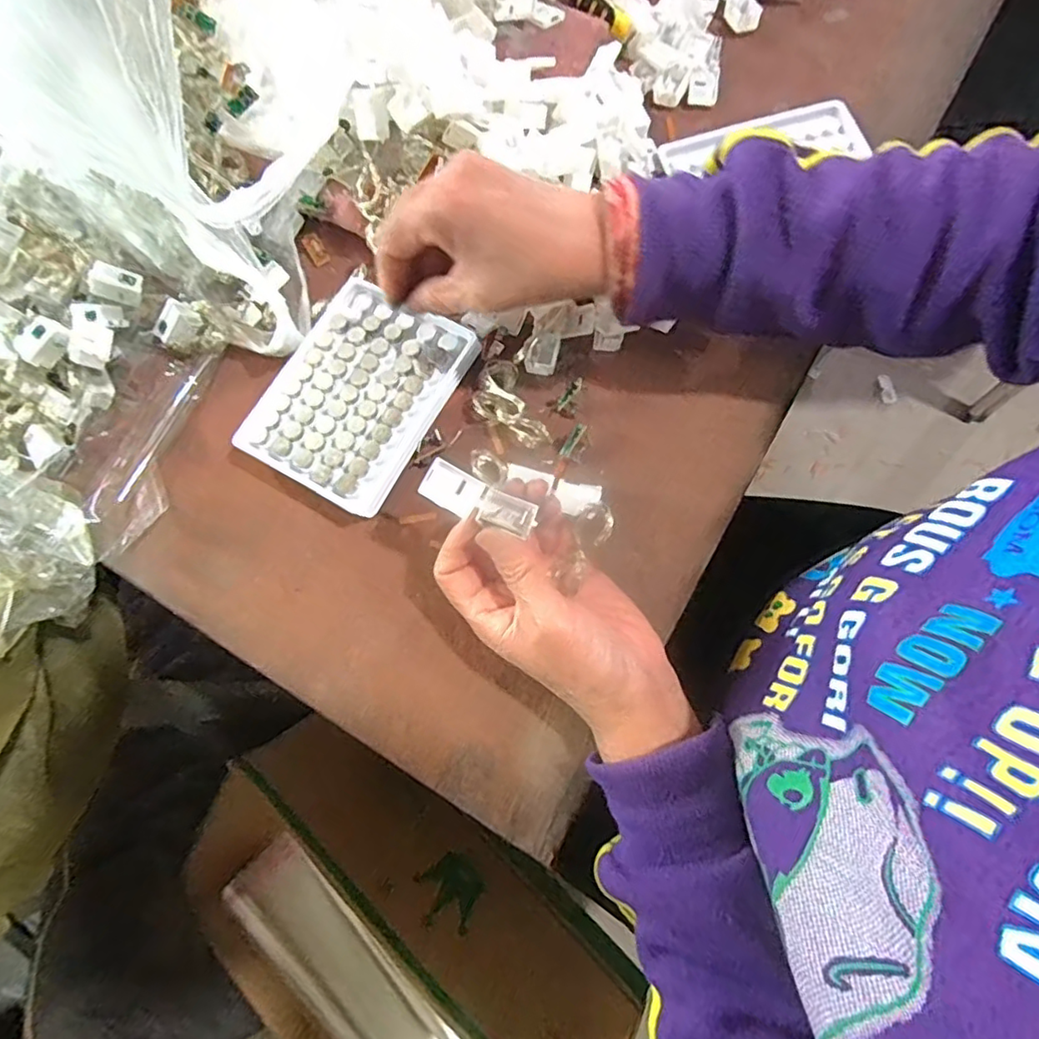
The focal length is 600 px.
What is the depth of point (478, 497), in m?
0.28
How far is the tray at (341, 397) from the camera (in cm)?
35.9
